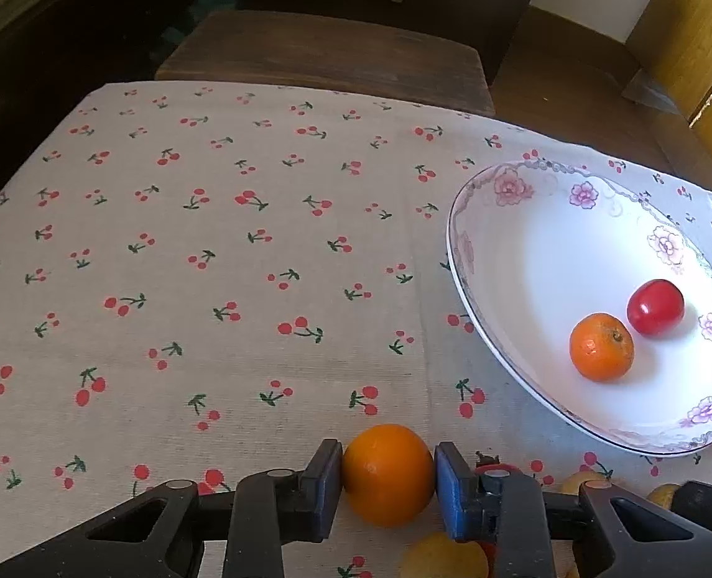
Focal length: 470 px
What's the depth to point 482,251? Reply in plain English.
The camera is separated from point 482,251 by 231mm.
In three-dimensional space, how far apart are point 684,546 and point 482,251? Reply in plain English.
Between point 684,546 and point 482,251, the distance is 187mm.
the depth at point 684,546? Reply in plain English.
In this image, the depth of point 684,546 is roughly 55mm.
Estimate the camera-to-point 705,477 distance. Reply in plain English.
From the viewpoint of this photo, point 705,477 is 181mm away.
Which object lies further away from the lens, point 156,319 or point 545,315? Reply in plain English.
Of point 156,319 and point 545,315, the one sitting further away is point 545,315.
